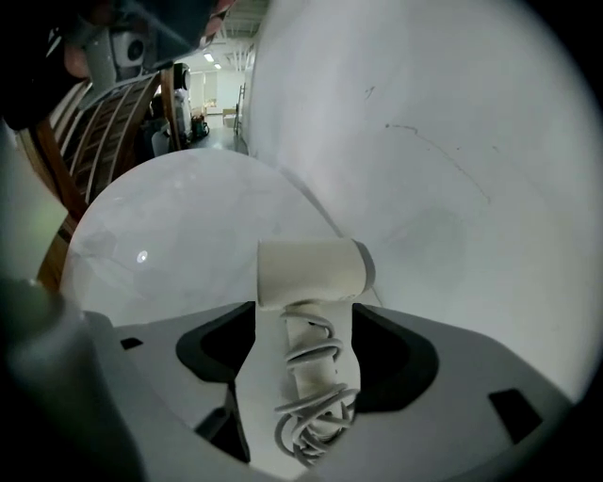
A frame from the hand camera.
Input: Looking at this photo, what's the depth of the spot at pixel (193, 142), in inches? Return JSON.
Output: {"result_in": 93.8}
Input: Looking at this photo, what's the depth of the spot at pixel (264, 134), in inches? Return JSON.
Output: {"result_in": 30.1}
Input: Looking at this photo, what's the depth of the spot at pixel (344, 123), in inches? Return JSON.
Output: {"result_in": 7.8}
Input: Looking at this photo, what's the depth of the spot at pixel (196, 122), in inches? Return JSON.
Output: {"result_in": 91.0}
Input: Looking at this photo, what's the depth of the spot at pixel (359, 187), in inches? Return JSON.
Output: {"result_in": 8.2}
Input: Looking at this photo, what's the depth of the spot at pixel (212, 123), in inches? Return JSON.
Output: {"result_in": 111.7}
